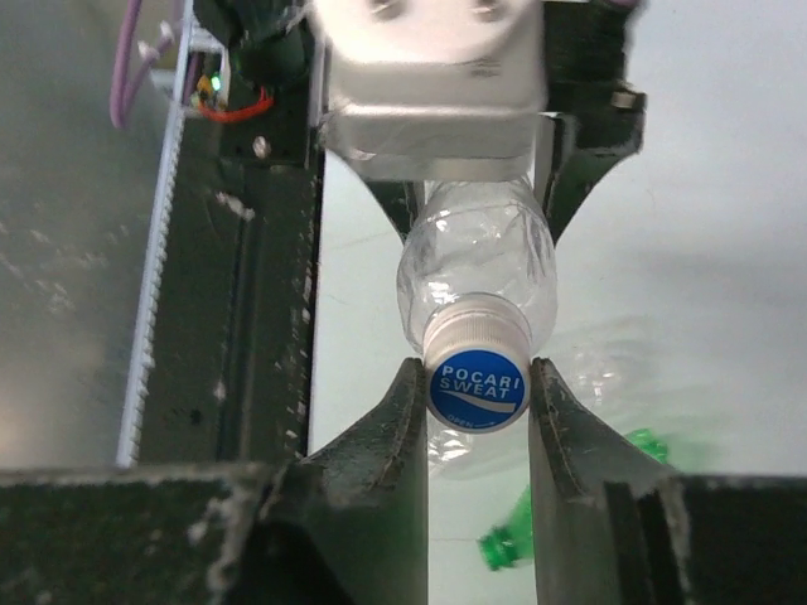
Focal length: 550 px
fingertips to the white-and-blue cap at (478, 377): 1.2 centimeters
